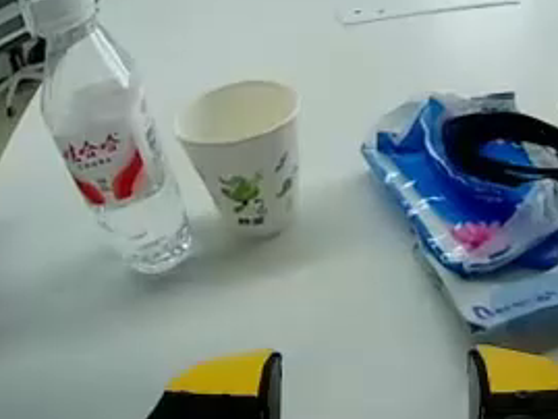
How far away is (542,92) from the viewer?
356 millimetres

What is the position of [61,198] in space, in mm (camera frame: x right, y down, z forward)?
(-195, -5, 356)

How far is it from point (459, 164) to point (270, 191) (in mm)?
119

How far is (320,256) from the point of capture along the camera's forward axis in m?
0.265

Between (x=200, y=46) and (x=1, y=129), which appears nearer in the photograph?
(x=200, y=46)

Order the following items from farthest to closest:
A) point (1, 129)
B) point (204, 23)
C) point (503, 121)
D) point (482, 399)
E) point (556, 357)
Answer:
1. point (1, 129)
2. point (204, 23)
3. point (503, 121)
4. point (556, 357)
5. point (482, 399)

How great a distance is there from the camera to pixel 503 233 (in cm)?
20.5

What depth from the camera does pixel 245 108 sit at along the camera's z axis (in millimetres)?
273

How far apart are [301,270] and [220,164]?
0.078 meters

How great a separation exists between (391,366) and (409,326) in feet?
0.083

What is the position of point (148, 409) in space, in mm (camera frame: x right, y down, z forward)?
(-74, 105, 209)

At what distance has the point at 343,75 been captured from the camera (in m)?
0.430

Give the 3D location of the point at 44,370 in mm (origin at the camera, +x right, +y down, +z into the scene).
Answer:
(-151, 101, 233)

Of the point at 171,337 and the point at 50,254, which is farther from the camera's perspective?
the point at 50,254

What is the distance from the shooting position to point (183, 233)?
0.276 m

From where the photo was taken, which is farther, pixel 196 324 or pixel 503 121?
pixel 503 121

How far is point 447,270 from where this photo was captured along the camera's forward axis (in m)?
0.222

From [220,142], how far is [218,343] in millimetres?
108

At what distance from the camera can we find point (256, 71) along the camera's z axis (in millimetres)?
466

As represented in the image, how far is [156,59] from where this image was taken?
55.0 cm

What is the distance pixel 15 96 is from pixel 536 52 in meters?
3.188

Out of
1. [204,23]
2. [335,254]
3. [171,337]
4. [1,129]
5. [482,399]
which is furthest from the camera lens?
[1,129]

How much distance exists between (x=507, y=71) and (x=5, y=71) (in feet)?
11.639
